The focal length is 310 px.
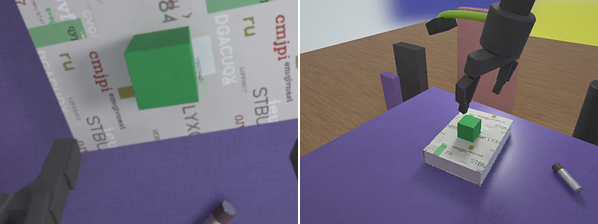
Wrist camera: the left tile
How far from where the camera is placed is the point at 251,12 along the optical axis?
7.90 inches

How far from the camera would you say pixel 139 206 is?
0.351 meters

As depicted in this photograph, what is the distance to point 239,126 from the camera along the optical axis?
0.806 feet

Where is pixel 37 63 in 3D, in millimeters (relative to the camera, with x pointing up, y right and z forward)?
(42, -95, 277)

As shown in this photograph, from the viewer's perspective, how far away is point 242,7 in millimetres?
200

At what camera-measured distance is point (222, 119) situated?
0.802 feet

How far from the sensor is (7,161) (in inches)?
13.27

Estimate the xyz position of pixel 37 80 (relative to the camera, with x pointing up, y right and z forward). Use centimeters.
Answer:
(2.8, -9.7, 28.5)

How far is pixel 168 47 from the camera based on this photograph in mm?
179

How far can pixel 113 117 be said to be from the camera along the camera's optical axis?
25.4 cm

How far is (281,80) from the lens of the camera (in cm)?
22.2
